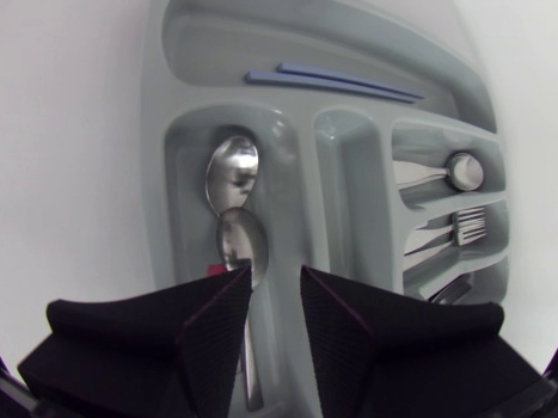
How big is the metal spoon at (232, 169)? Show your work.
Actual size: about 3.6 cm
Edges: (230, 206), (234, 135)
Size in pixels = sqrt((234 - 230)^2 + (206 - 135)^2) = 71 px
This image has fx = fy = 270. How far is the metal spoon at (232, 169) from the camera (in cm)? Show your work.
Distance = focal length * actual size / size in pixels = 270 * 3.6 / 71 = 13.7 cm
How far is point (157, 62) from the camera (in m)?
0.10
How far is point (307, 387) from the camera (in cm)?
12.6
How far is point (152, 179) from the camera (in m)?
0.09
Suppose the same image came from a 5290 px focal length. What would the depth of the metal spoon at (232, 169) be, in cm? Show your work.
Distance = focal length * actual size / size in pixels = 5290 * 3.6 / 71 = 268.2 cm
